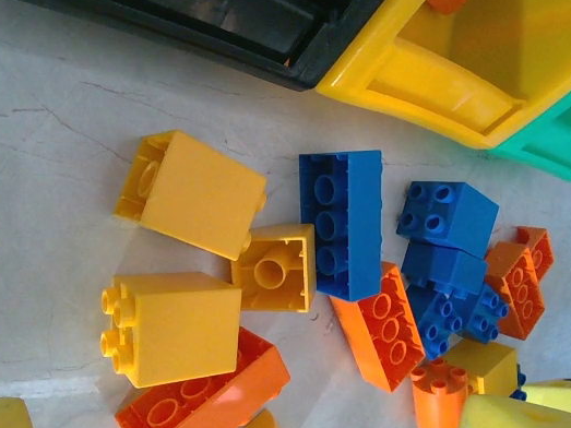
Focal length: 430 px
[request] For someone looking through this camera's viewfinder, is the yellow cube at (187, 192) on their left or right?
A) right
B) left
[reply] B) left
[request] Which way should the orange studded plastic brick at (177, 424) slide to get farther from the centre of the photo, right or left?
A) left
B) right
[reply] A) left
